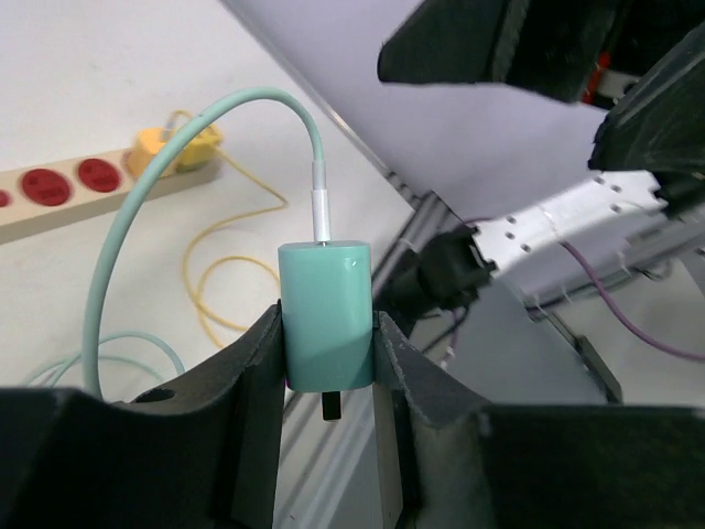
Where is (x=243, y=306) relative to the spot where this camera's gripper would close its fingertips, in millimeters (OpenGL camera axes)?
(-107, -24, -305)

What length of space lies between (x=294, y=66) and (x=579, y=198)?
54.5cm

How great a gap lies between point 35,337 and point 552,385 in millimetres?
755

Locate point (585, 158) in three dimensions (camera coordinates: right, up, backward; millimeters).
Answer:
(366, 170, -667)

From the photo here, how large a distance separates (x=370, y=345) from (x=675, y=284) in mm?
883

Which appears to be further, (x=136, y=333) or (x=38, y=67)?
(x=38, y=67)

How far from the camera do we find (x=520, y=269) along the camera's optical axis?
827 mm

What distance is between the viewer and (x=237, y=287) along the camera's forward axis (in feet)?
1.51

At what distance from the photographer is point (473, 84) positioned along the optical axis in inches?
7.29

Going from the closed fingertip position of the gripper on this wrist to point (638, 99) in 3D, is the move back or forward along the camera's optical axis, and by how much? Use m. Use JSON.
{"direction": "back", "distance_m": 0.044}

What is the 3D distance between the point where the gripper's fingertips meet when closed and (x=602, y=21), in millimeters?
157

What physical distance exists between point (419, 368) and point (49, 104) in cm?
49.0

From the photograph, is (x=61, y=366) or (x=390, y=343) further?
(x=61, y=366)

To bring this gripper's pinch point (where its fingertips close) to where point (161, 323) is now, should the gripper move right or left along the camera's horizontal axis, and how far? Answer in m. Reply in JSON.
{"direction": "left", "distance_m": 0.167}

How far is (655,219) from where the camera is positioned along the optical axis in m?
0.68

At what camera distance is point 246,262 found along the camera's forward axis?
482 mm

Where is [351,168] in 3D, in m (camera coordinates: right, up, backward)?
(0.002, 0.159, -0.693)

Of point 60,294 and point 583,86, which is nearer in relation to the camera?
point 583,86

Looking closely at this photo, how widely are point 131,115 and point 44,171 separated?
0.15 metres

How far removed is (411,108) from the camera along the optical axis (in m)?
0.74

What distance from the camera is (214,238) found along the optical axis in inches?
18.47

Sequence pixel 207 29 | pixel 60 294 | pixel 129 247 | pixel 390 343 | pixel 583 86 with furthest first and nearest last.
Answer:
pixel 207 29, pixel 129 247, pixel 60 294, pixel 583 86, pixel 390 343

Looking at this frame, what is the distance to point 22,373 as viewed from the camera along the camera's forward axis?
0.31 m

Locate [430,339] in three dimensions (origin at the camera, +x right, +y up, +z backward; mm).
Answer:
(109, -100, -595)

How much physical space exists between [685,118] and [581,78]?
92 mm

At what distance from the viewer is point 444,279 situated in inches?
19.42

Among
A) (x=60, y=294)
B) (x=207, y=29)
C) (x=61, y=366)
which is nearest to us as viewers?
(x=61, y=366)
